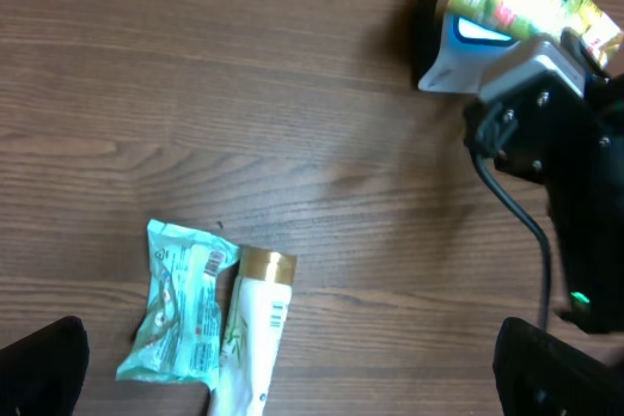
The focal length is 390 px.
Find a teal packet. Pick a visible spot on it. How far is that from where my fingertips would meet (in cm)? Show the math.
Where the fingertips would meet: at (282, 339), depth ≈ 9.5 cm
Teal packet: at (172, 356), depth ≈ 30.3 cm
Ahead = object depth - fingertip depth = 30.3 - 9.5 = 20.8 cm
Right of the fingertips ≈ -8.8 cm
Down from the fingertips ≈ 8.7 cm
Straight-line distance = √(ahead² + right² + down²) = √(20.8² + (-8.8)² + 8.7²) = 24.2 cm
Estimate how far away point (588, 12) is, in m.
0.315
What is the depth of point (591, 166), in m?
0.234
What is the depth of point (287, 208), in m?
0.369
